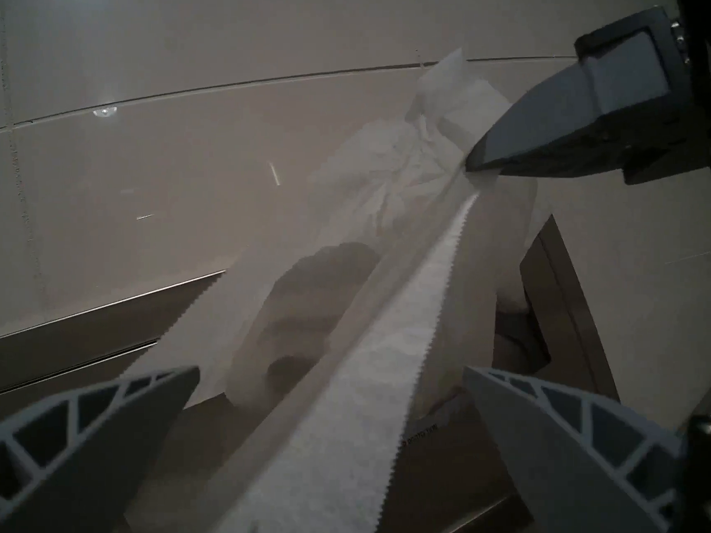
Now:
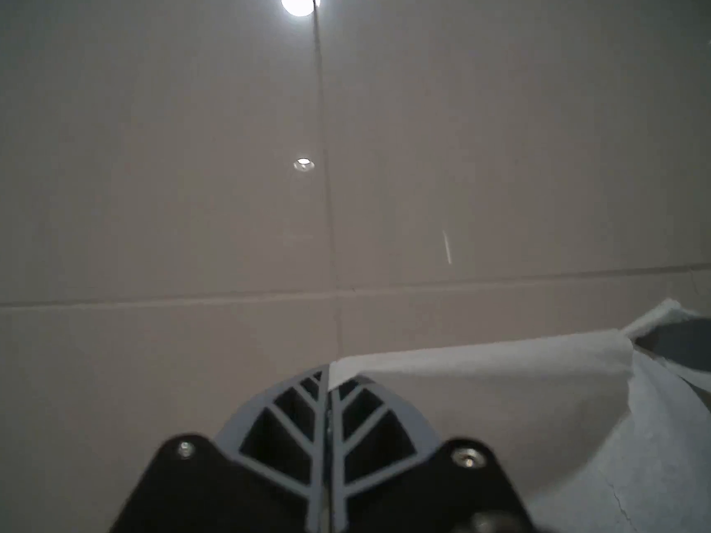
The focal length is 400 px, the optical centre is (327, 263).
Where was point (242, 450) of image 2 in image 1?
on the gripper
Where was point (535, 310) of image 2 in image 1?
[244, 112]
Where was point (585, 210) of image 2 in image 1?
[295, 15]
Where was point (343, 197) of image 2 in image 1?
[18, 32]
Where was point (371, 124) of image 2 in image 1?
out of view
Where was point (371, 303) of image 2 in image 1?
[51, 130]
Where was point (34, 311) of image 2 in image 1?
out of view
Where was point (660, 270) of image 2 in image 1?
[386, 67]
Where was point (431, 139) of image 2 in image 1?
out of view
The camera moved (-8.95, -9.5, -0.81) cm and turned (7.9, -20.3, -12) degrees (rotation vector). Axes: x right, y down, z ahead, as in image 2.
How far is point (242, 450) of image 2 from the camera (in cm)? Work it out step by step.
In image 1: it moves with the camera, so can't triangulate
Depth by eye ≈ 8.3 cm
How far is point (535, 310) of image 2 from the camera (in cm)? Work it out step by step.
In image 1: (244, 112)
Lens distortion: small
With the camera's turn undone = (244, 112) rotated by (-7.9, 20.3, 12) degrees = (413, 173)
Shift in y = 173 - 310 = -137 px
Pixels from centre = 173 - 263 = -90 px
Depth = (focal length * move down - pixels from centre * move ahead) / shift = (400 * (-9.5) - (-90) * (-0.81)) / (-137) = (-3800 - 72.9) / (-137) = -3872.9 / (-137) = 28.3 cm
